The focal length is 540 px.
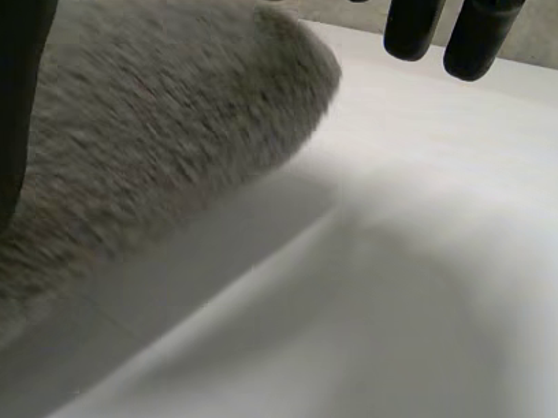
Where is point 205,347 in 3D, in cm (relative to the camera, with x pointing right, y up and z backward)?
(-2.7, -5.2, -20.1)

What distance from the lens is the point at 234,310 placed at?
0.218 m

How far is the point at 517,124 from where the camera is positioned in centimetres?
40.1

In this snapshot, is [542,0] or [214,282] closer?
[214,282]

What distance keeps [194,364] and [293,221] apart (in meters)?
0.100

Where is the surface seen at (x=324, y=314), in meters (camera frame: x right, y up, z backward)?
(0.018, -0.043, -0.221)

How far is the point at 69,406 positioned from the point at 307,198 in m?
0.160

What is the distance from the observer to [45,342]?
0.196 metres

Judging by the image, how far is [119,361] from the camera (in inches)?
7.58

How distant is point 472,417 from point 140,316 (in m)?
0.125

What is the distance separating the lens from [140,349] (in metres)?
0.198

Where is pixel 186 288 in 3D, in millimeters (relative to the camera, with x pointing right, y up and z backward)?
(-39, -34, -227)

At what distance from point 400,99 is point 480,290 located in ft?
0.743

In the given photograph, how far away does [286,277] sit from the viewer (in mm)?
237

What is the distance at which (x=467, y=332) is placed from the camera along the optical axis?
0.715 ft

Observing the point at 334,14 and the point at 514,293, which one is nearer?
the point at 514,293

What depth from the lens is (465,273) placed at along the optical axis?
0.816 feet

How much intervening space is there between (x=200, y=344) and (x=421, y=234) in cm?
12.8

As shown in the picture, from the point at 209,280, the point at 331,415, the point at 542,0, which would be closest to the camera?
the point at 331,415

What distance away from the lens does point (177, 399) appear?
7.16 inches

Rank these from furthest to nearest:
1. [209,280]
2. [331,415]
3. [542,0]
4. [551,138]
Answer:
[542,0], [551,138], [209,280], [331,415]

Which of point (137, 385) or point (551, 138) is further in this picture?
point (551, 138)
